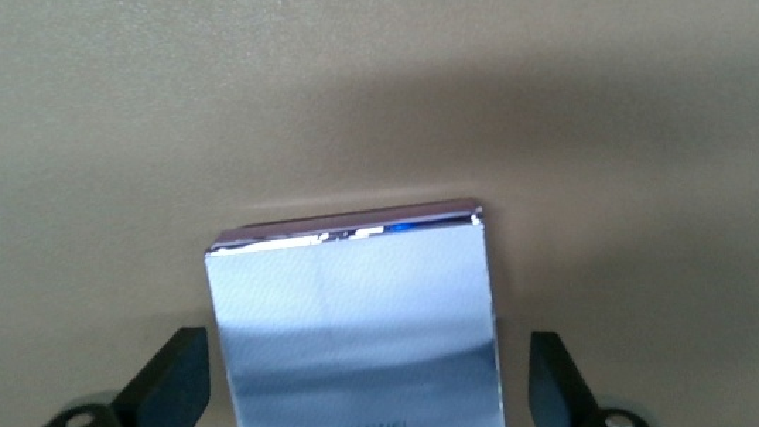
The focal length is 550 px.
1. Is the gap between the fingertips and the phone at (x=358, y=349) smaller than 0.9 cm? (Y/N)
N
